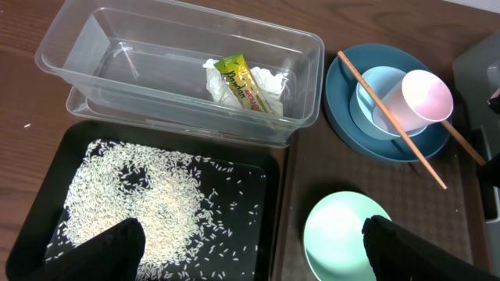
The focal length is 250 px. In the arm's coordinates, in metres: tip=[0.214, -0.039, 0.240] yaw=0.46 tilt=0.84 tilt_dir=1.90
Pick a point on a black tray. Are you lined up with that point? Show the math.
Black tray: pixel (250, 194)
Where the gripper would land, going straight down: (220, 237)
Offset right in the image ~ 0.037 m
Offset up in the image ~ 0.055 m
Image right, in the arm's axes = (cos(yaw), sin(yaw)) = (cos(0.46), sin(0.46)) = (0.896, 0.444)
Image up, in the arm's axes = (-sin(yaw), cos(yaw)) = (-0.444, 0.896)
Move = offset right * image right + offset up * image up = 0.037 * (0.896, 0.444) + 0.055 * (-0.444, 0.896) = (0.009, 0.066) m
Target = tip + move = (0.214, -0.039) + (0.009, 0.066) = (0.223, 0.027) m
Length of the move = sqrt(0.009**2 + 0.066**2) = 0.067 m
Lined up (within 0.02 m)? 0.067 >= 0.02, so no
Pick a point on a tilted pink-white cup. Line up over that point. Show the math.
Tilted pink-white cup: pixel (426, 98)
Where the gripper would land, going straight down: (220, 237)
Offset right in the image ~ 0.274 m
Offset up in the image ~ 0.184 m
Image right, in the arm's axes = (cos(yaw), sin(yaw)) = (cos(0.46), sin(0.46)) = (0.896, 0.444)
Image up, in the arm's axes = (-sin(yaw), cos(yaw)) = (-0.444, 0.896)
Move = offset right * image right + offset up * image up = 0.274 * (0.896, 0.444) + 0.184 * (-0.444, 0.896) = (0.164, 0.287) m
Target = tip + move = (0.214, -0.039) + (0.164, 0.287) = (0.378, 0.248) m
Length of the move = sqrt(0.164**2 + 0.287**2) = 0.331 m
Lined up before the move (within 0.02 m)? 0.331 >= 0.02, so no
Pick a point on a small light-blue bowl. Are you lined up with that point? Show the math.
Small light-blue bowl: pixel (375, 86)
Where the gripper would land, going straight down: (220, 237)
Offset right in the image ~ 0.222 m
Offset up in the image ~ 0.219 m
Image right, in the arm's axes = (cos(yaw), sin(yaw)) = (cos(0.46), sin(0.46)) = (0.896, 0.444)
Image up, in the arm's axes = (-sin(yaw), cos(yaw)) = (-0.444, 0.896)
Move = offset right * image right + offset up * image up = 0.222 * (0.896, 0.444) + 0.219 * (-0.444, 0.896) = (0.102, 0.295) m
Target = tip + move = (0.214, -0.039) + (0.102, 0.295) = (0.316, 0.256) m
Length of the move = sqrt(0.102**2 + 0.295**2) = 0.312 m
Lined up (within 0.02 m)? 0.312 >= 0.02, so no
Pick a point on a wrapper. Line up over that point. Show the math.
Wrapper: pixel (246, 82)
Where the gripper would land, going straight down: (220, 237)
Offset right in the image ~ 0.023 m
Offset up in the image ~ 0.201 m
Image right, in the arm's axes = (cos(yaw), sin(yaw)) = (cos(0.46), sin(0.46)) = (0.896, 0.444)
Image up, in the arm's axes = (-sin(yaw), cos(yaw)) = (-0.444, 0.896)
Move = offset right * image right + offset up * image up = 0.023 * (0.896, 0.444) + 0.201 * (-0.444, 0.896) = (-0.069, 0.190) m
Target = tip + move = (0.214, -0.039) + (-0.069, 0.190) = (0.145, 0.151) m
Length of the move = sqrt((-0.069)**2 + 0.190**2) = 0.202 m
Lined up before the move (within 0.02 m)? 0.202 >= 0.02, so no
